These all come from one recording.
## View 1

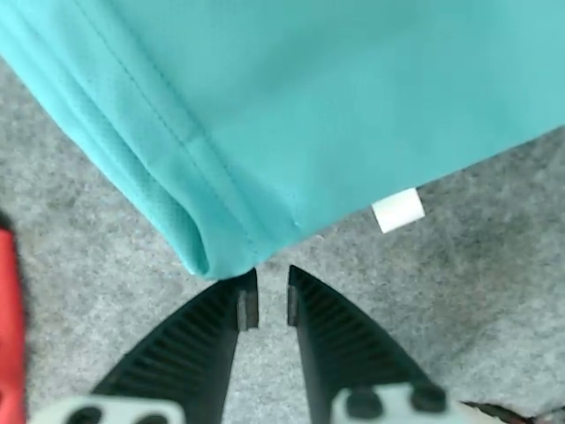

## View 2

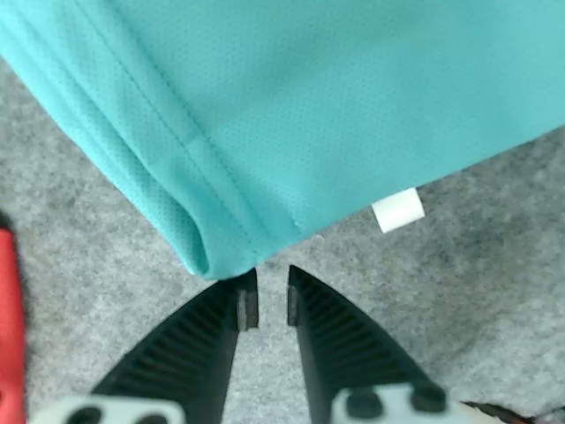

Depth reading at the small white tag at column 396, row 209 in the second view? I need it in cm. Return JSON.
{"answer_cm": 12.7}
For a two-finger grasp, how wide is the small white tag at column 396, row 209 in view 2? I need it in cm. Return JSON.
{"answer_cm": 1.4}
